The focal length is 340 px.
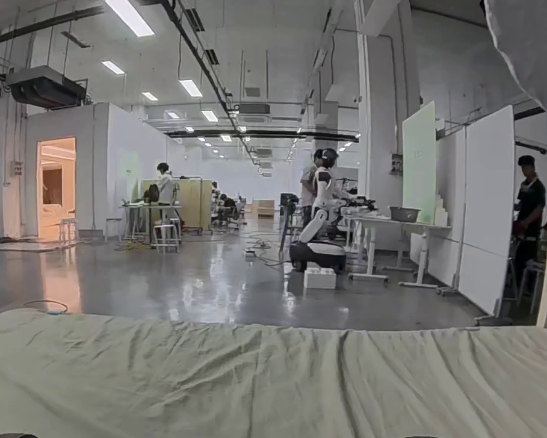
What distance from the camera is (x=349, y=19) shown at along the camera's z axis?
605.8 cm

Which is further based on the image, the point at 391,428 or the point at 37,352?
the point at 37,352

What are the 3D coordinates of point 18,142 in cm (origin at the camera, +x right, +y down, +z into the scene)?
(-552.2, -195.9, 614.2)

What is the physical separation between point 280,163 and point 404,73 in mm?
3130

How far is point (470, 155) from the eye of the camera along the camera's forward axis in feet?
10.362

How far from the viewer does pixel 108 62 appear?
6.614 metres

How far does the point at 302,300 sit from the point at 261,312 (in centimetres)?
47.6

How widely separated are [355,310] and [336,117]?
5.382 m

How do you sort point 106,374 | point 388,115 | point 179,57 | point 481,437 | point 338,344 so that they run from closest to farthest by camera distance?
point 481,437 < point 106,374 < point 338,344 < point 388,115 < point 179,57

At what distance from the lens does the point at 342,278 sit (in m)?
4.015

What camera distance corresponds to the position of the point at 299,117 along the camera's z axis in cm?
763.4

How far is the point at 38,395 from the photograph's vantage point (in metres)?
0.476

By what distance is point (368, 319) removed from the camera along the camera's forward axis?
262.5 cm

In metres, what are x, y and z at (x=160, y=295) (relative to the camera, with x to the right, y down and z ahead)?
(-1.089, 0.728, 3.121)

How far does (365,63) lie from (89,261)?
5814 millimetres

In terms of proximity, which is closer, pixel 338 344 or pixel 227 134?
pixel 338 344

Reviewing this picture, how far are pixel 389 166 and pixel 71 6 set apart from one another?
5980mm

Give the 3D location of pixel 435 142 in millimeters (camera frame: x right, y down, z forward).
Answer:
(1880, -923, 3701)

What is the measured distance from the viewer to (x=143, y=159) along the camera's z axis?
737.0cm

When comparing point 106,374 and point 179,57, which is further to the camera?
point 179,57

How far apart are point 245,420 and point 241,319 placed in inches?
84.97

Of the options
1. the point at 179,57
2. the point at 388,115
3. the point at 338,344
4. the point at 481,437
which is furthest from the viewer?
the point at 179,57

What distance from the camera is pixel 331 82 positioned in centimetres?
706.0
